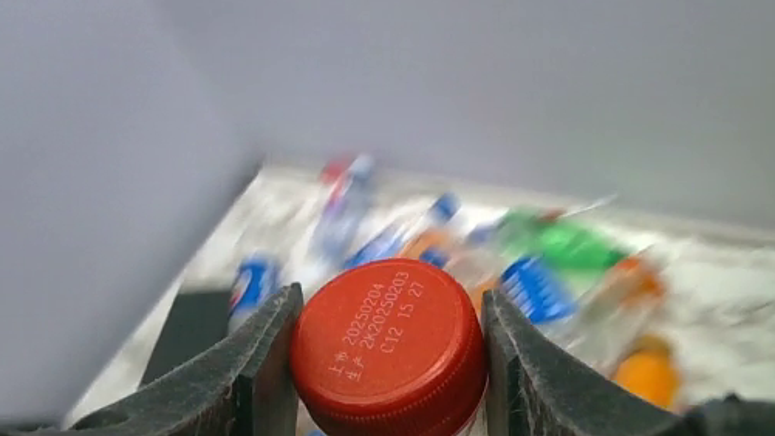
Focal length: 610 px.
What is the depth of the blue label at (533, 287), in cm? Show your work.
True size ≈ 7.7 cm
Edge pixels: (512, 263), (561, 317)
Size in the image = √((561 − 512)² + (317 − 263)²) = 73 px
Distance from the camera = focal length × true size ÷ size in the image = 610 × 7.7 ÷ 73 = 64.3 cm
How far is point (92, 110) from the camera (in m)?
0.81
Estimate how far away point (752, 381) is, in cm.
60.3
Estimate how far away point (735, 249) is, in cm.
70.6
